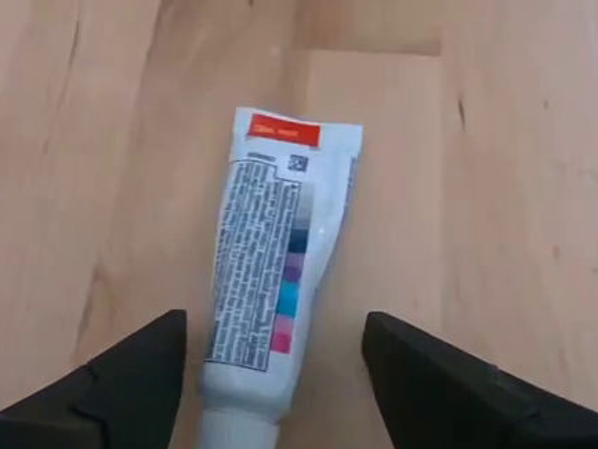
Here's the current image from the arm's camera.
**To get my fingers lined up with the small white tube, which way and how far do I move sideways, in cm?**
right by 0.3

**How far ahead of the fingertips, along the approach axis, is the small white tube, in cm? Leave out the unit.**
2.8

